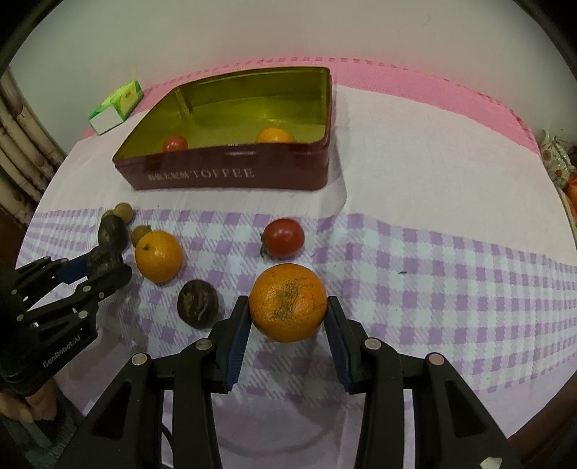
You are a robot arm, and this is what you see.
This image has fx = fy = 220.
* **the orange fruit near 287,298 real width:** 3.8cm
* **the dark wrinkled round fruit near 197,305 z distance from camera:** 13.2cm
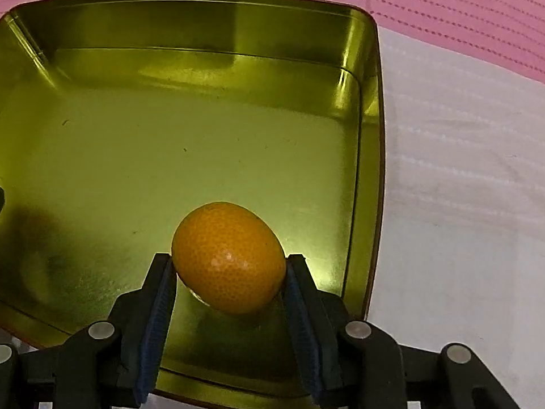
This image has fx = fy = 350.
* **the orange fruit near 228,256 z distance from camera:** 10.1cm
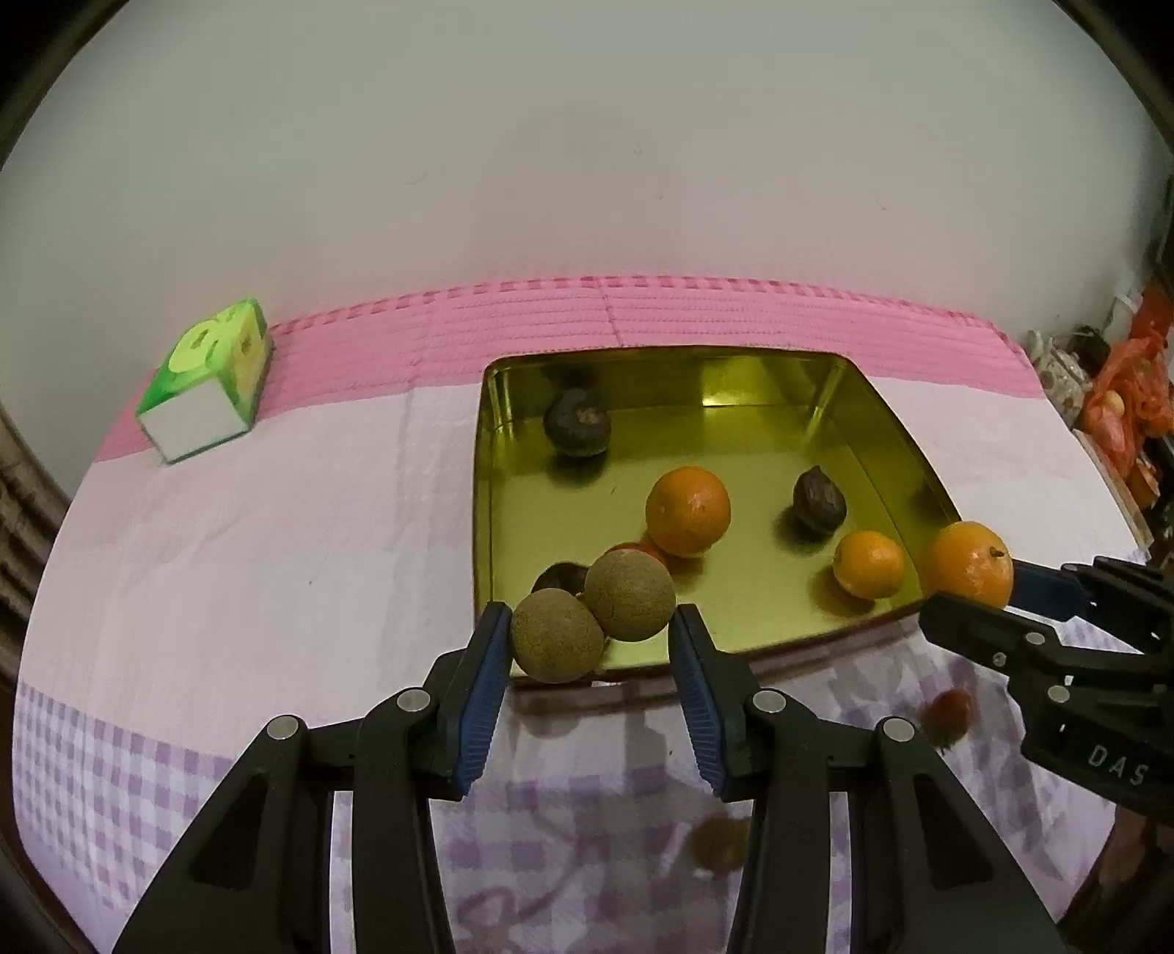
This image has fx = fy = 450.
* **the orange near 687,508 z distance from camera:** 19.5cm
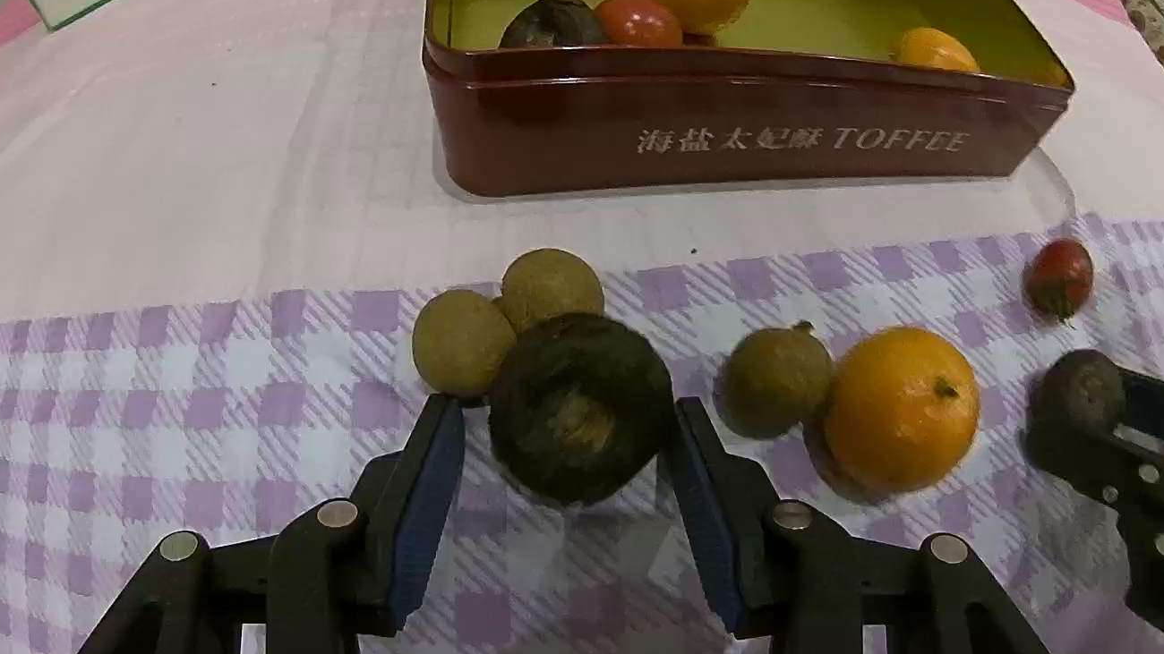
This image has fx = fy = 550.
* **the red tomato near 636,21 z distance from camera:** 16.2cm
